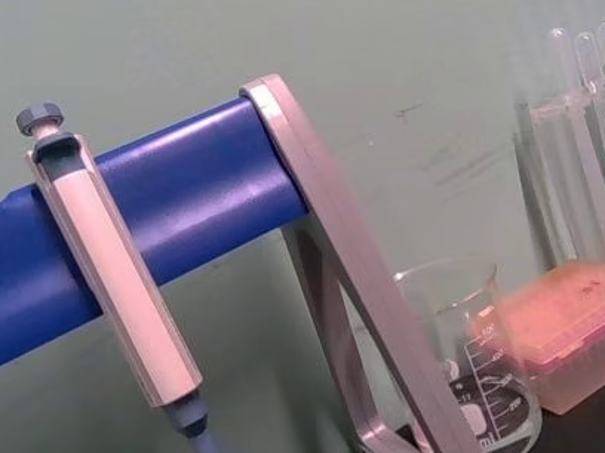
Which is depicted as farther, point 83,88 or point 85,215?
point 83,88

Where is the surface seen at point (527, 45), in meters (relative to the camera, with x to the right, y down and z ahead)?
(0.227, -0.183, 0.586)

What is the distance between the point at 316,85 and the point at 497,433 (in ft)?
1.057

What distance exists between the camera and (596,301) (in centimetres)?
49.7

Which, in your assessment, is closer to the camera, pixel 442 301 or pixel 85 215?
pixel 85 215

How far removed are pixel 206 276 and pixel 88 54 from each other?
0.635 feet

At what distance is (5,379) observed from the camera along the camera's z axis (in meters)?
0.430

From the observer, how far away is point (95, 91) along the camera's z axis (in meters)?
0.453

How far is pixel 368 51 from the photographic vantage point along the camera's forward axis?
1.732 ft

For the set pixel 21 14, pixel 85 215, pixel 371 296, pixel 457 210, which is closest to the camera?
pixel 85 215

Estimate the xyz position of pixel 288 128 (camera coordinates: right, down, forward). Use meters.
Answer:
(-0.007, -0.052, 0.311)

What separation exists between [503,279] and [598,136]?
0.180m

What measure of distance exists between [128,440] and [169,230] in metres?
0.262

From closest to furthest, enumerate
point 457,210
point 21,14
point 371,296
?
1. point 371,296
2. point 21,14
3. point 457,210

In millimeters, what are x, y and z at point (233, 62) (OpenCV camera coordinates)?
(-57, -135, 487)

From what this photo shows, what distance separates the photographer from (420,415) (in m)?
0.339

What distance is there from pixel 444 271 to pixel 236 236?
28.9 cm

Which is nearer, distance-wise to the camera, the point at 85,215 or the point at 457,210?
the point at 85,215

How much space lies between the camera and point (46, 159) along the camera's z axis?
250 mm

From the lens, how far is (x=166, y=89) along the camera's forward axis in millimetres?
470

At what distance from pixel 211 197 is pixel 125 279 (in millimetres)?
65

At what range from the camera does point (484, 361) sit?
0.441m

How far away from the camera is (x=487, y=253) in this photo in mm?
584
